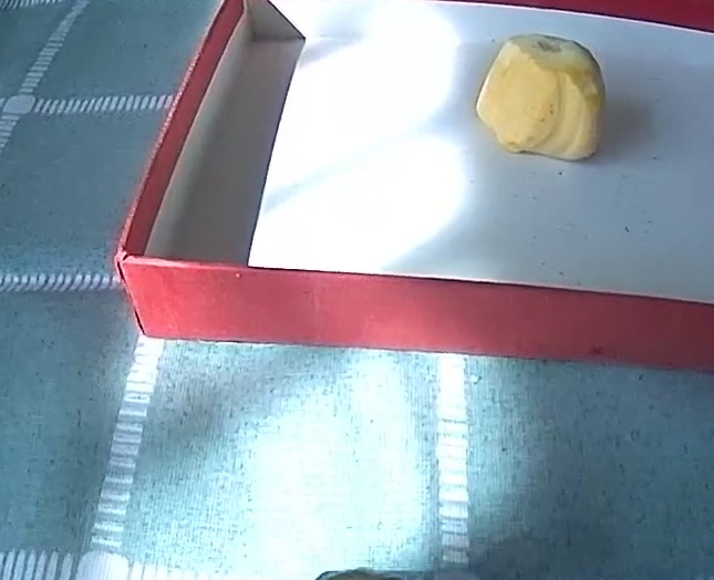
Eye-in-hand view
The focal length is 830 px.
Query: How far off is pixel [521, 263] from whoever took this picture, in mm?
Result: Approximately 258 millimeters.
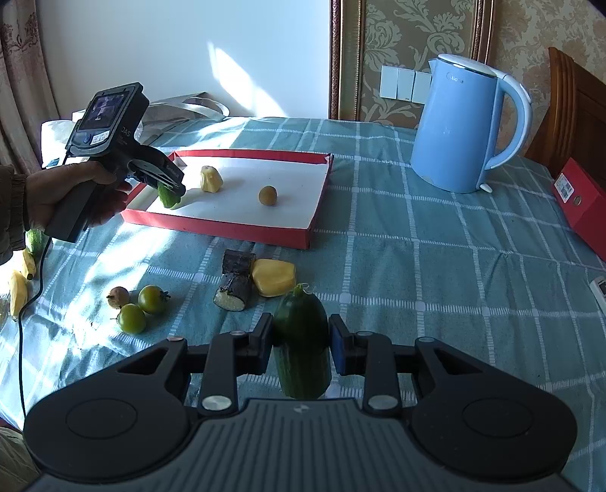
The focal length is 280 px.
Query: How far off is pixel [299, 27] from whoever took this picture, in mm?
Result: Approximately 601 millimeters.
